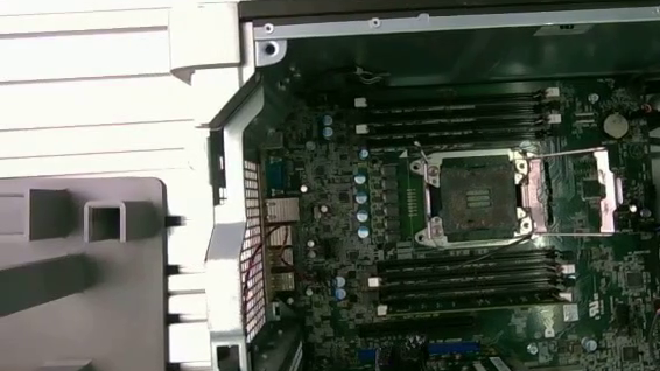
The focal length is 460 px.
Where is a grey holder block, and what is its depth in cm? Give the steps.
Location: (35, 214)
Endpoints: (36, 189), (36, 239)
Size in the image = 239 − 189 = 50 px
Real size ≈ 3.7 cm
Distance from the camera = focal length × real size ÷ size in the image = 460 × 3.7 ÷ 50 = 34.0 cm
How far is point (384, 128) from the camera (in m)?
0.361
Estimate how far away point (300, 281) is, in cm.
35.8
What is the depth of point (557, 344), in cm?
36.2
